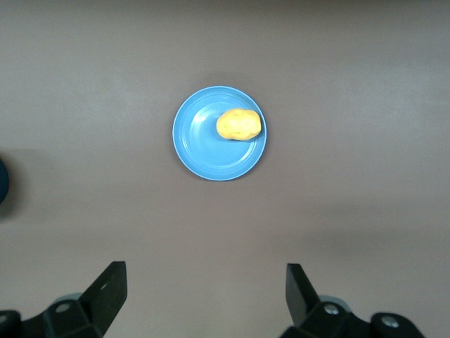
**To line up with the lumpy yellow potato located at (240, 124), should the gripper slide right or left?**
Right

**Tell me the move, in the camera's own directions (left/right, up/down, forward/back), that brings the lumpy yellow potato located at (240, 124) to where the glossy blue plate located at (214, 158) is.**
Left: 5.3 cm, down: 6.3 cm, forward: 5.2 cm

